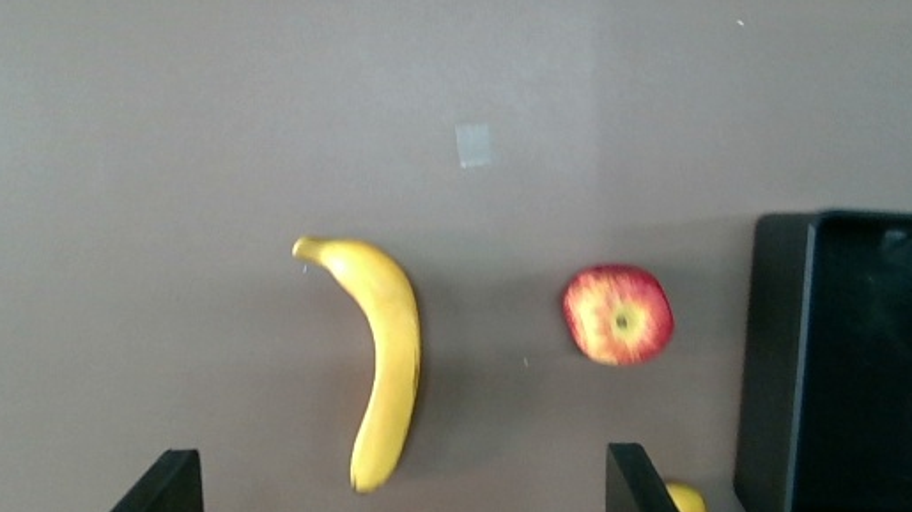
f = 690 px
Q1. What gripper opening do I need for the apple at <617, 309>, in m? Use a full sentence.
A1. The apple at <617, 309> has a width of 0.068 metres.

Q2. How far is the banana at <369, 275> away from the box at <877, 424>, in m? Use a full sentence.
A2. The real-world distance between the banana at <369, 275> and the box at <877, 424> is approximately 0.399 metres.

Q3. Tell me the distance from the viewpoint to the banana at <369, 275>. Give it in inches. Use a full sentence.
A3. The banana at <369, 275> sits 19.3 inches from the camera.

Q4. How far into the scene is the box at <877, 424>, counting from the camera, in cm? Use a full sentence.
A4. In camera coordinates, the box at <877, 424> has a depth of 51.5 centimetres.

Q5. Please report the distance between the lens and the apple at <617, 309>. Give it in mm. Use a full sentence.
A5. In camera coordinates, the apple at <617, 309> has a depth of 460 millimetres.

